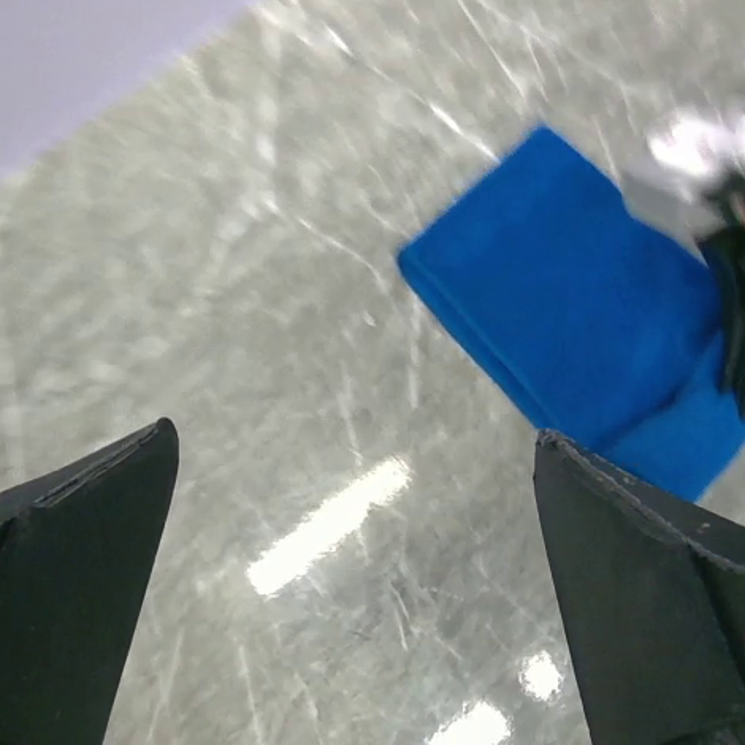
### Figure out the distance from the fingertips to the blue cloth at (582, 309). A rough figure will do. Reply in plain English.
30 cm.

